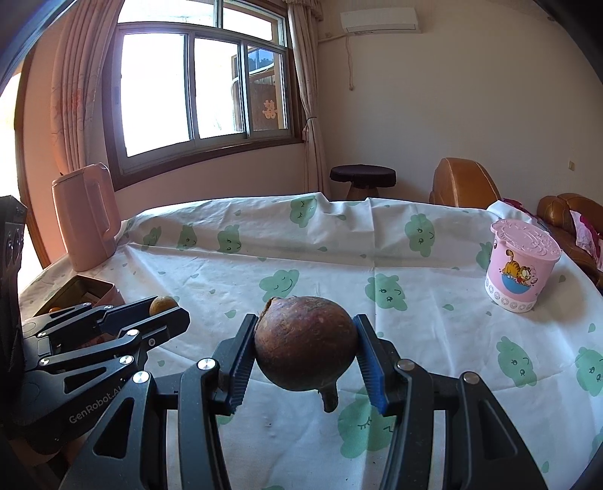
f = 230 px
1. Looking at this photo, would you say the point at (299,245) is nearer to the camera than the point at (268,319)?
No
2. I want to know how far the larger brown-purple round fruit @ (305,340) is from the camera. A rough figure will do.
It's about 87 millimeters away.
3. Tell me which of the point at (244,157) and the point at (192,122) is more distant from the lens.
The point at (244,157), I'd say.
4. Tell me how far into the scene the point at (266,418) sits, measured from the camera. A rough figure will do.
134 millimeters, roughly.
